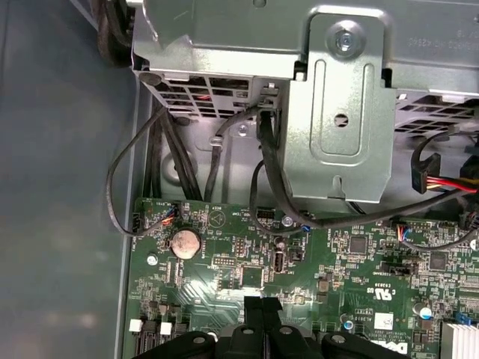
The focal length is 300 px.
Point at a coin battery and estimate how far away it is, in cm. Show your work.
Position in the image: (184, 241)
Endpoints: (170, 244), (200, 244)
Size in pixels = 200 - 170 = 30 px
Actual size ≈ 2.2 cm
Depth = focal length * actual size / size in pixels = 300 * 2.2 / 30 = 22.0 cm
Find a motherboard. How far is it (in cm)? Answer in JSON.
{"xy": [224, 262], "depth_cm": 21.2}
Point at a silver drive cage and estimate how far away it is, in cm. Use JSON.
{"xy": [337, 98], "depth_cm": 13.2}
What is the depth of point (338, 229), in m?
0.212
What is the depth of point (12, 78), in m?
0.097
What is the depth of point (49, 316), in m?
0.128
